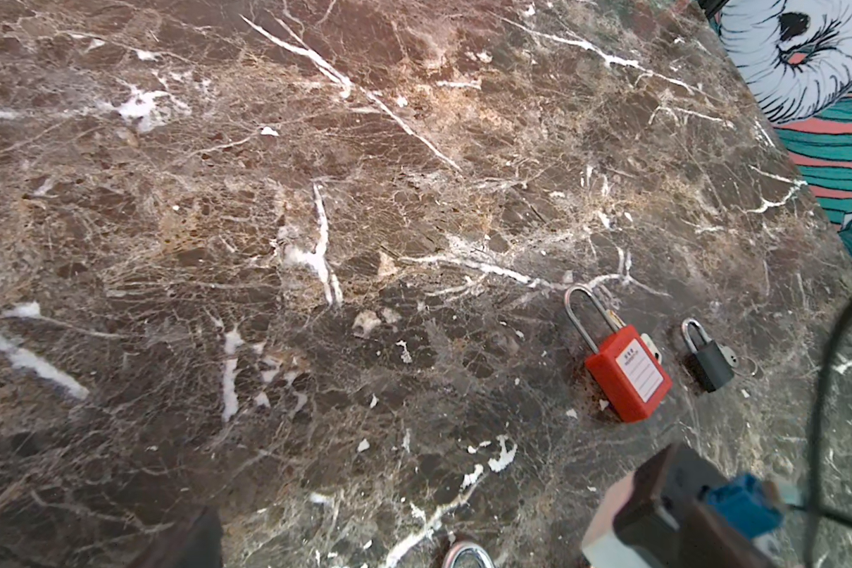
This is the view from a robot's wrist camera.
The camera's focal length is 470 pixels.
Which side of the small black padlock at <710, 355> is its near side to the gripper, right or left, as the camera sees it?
Left
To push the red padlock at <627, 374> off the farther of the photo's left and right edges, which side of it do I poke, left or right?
Right
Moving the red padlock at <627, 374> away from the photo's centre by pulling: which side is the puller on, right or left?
Right
